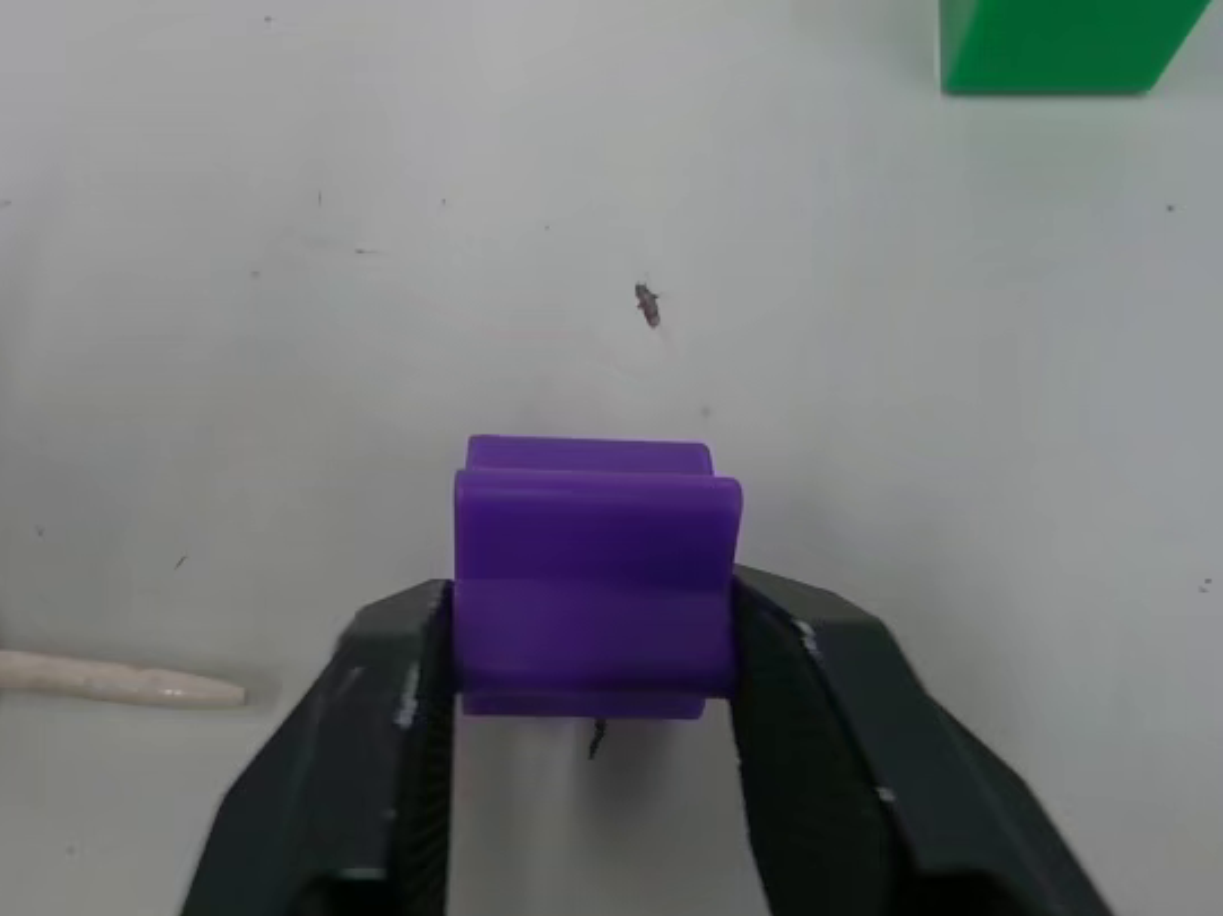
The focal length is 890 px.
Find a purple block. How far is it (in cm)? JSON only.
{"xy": [597, 577], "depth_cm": 9.0}
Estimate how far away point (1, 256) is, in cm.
15.2
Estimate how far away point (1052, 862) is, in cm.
6.2
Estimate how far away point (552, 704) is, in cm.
9.2
